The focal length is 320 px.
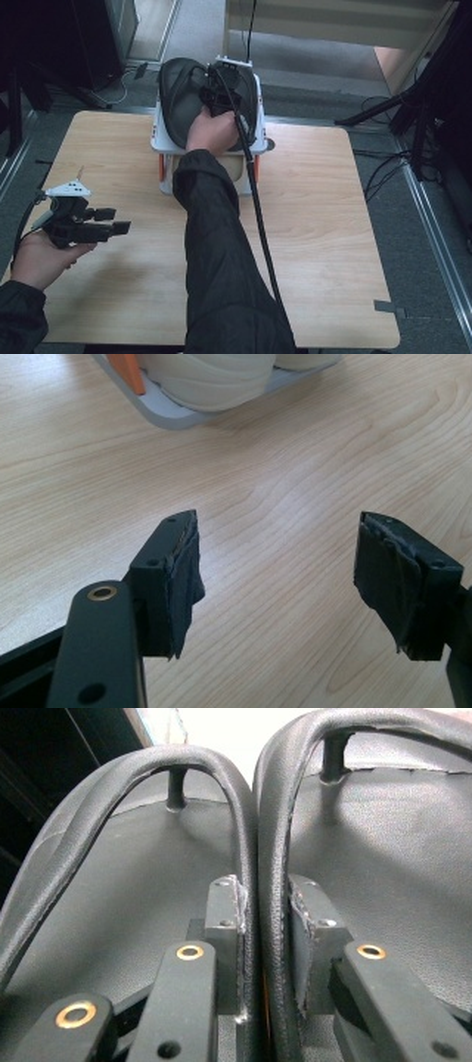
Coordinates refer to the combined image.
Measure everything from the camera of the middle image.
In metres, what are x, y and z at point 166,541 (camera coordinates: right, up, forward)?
(-0.018, -0.003, 0.085)

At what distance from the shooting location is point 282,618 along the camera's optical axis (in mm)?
196

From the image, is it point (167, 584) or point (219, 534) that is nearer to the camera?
point (167, 584)

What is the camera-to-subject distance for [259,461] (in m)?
0.25

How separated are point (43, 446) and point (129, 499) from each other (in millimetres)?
65

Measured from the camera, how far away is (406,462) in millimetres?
295

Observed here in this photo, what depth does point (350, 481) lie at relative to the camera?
264 mm

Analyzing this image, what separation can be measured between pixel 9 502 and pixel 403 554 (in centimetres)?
20.4

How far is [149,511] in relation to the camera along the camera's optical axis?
0.21 metres

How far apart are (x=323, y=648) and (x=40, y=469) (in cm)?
20.6

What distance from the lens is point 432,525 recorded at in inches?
10.47

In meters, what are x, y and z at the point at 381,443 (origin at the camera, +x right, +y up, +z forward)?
(0.138, 0.083, 0.297)

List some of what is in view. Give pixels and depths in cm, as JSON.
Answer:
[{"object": "rack", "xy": [177, 413], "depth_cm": 23.4}]

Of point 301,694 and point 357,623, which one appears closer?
point 301,694

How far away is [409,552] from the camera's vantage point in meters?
0.08

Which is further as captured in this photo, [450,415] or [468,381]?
[468,381]

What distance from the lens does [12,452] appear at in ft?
0.66

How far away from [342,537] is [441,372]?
1.032ft
